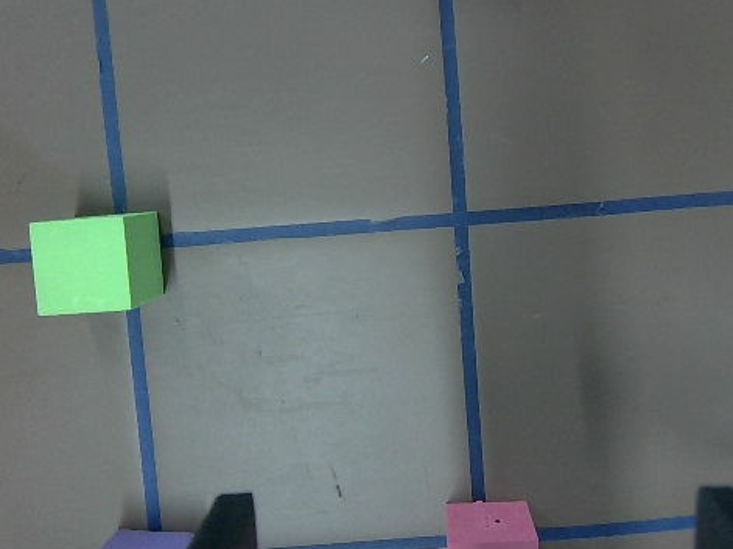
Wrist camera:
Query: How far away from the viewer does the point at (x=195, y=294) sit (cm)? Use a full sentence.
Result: Measured from the camera, the point at (x=195, y=294) is 53.2 centimetres away.
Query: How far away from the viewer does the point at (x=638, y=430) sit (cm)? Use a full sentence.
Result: Measured from the camera, the point at (x=638, y=430) is 52.2 centimetres away.
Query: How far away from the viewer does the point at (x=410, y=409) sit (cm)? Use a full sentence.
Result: Measured from the camera, the point at (x=410, y=409) is 53.2 centimetres away.
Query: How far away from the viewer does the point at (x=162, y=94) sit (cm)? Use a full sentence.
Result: Measured from the camera, the point at (x=162, y=94) is 51.5 centimetres away.
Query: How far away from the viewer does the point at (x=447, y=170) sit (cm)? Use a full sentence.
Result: Measured from the camera, the point at (x=447, y=170) is 50.8 centimetres away.
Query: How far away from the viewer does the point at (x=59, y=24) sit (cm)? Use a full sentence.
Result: Measured from the camera, the point at (x=59, y=24) is 51.3 centimetres away.
